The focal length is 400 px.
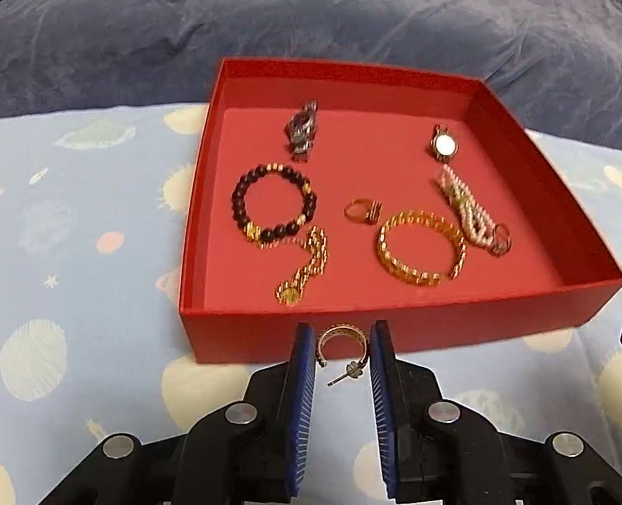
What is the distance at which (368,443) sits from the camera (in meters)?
0.171

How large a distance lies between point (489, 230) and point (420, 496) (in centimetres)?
23.0

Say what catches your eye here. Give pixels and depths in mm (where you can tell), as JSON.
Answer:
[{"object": "dark bead bracelet", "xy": [273, 202]}, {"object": "gold hoop earring", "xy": [341, 345]}, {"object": "red tray", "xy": [539, 313], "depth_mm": 191}, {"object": "pearl string", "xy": [464, 206]}, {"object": "gold bangle", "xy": [422, 248]}, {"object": "gold chain", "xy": [306, 270]}]

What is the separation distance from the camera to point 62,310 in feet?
0.644

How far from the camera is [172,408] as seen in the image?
17.3 centimetres

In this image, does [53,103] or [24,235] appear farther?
[53,103]

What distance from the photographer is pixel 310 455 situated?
0.166 meters

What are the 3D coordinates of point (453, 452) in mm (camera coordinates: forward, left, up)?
(65, -26, -38)

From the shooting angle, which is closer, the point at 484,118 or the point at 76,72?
the point at 484,118

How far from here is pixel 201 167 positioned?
21.5 centimetres

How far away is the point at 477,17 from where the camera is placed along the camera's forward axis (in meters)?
0.687

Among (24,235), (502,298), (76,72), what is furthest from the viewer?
(76,72)

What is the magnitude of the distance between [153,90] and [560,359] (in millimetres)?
772

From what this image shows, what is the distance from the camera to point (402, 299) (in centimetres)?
22.6

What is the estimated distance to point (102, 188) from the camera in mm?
259

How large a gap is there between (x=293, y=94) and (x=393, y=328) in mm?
237

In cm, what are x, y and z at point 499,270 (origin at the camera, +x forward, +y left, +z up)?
(24.5, -12.3, -1.2)

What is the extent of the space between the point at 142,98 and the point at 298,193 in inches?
23.58
